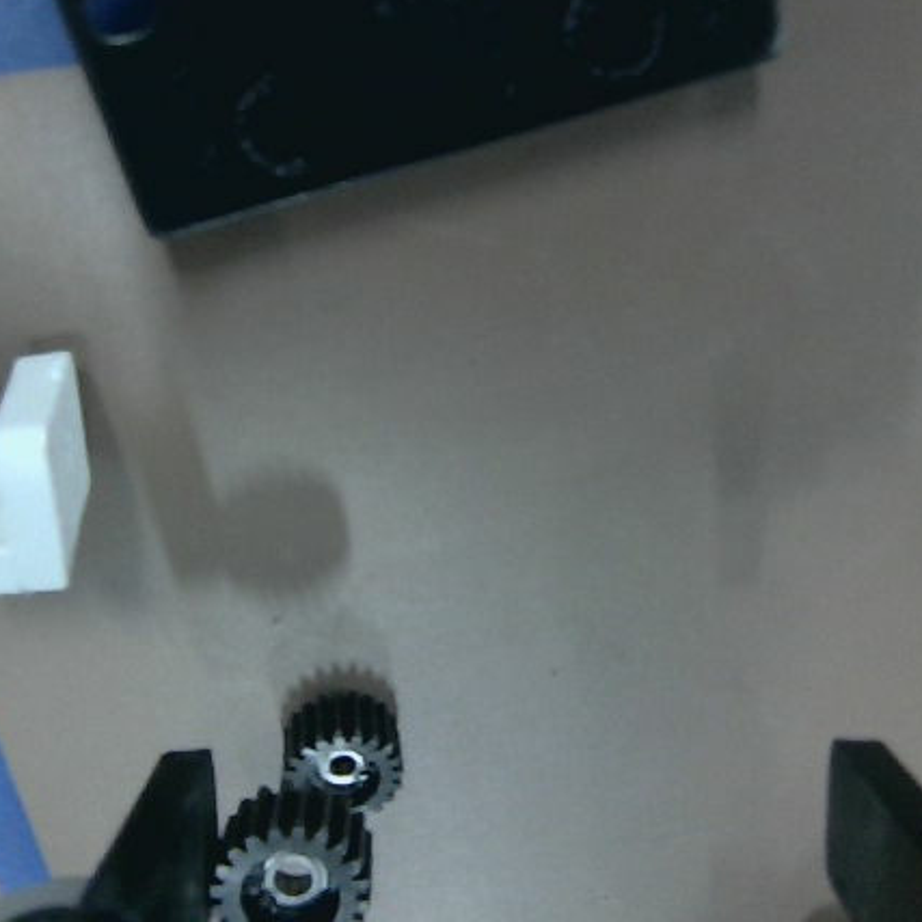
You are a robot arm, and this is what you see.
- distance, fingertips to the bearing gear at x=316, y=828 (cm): 3.5
